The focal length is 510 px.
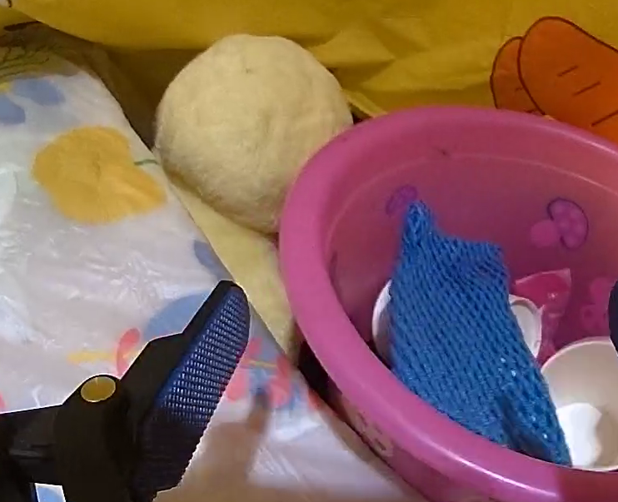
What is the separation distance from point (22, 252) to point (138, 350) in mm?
77

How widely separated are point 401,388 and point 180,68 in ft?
1.08

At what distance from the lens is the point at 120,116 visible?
306 mm

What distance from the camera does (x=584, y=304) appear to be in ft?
1.02

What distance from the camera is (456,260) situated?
0.28m

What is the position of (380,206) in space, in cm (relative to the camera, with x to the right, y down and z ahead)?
(3.8, -2.4, 27.1)

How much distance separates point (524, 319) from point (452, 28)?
0.29 metres

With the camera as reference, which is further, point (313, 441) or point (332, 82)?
point (332, 82)

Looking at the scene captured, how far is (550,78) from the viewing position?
1.174ft

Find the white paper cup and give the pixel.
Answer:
[590, 418]

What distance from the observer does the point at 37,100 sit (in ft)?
0.94

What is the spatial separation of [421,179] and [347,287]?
0.247 feet

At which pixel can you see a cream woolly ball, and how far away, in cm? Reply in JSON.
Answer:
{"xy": [249, 131], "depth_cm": 30.9}

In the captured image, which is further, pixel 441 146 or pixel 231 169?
pixel 231 169

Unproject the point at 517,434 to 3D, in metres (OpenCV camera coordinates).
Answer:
(0.080, 0.079, 0.187)

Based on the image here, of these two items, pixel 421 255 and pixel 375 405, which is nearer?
pixel 375 405

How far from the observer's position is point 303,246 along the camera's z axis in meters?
0.18

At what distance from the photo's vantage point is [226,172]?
31.7cm

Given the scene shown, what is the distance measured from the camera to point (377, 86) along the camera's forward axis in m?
0.50

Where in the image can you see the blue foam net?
(461, 347)
